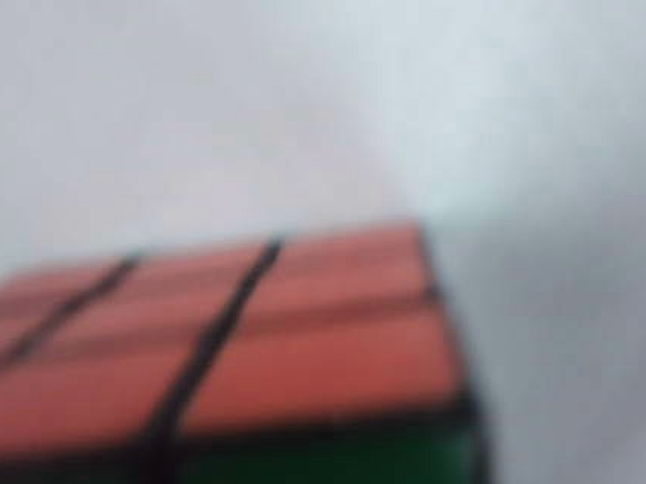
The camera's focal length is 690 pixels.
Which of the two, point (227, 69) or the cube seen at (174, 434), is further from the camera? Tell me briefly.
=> Point (227, 69) lies farther out.
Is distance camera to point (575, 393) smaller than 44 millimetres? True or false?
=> False.
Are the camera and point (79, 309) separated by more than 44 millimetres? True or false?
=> True.
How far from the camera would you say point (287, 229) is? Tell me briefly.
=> Close to 95 millimetres.
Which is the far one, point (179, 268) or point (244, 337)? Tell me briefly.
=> Probably point (179, 268).
